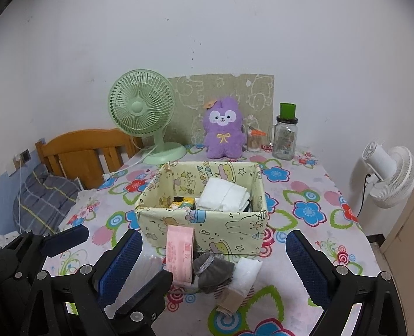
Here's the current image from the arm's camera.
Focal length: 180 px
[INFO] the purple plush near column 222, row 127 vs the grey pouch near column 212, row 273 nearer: grey pouch
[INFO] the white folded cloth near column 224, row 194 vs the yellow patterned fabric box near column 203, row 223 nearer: yellow patterned fabric box
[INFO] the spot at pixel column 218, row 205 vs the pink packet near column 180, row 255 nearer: pink packet near column 180, row 255
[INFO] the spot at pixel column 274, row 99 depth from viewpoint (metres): 0.606
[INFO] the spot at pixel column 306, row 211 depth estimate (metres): 0.340
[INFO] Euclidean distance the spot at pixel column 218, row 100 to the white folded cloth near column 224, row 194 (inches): 17.0
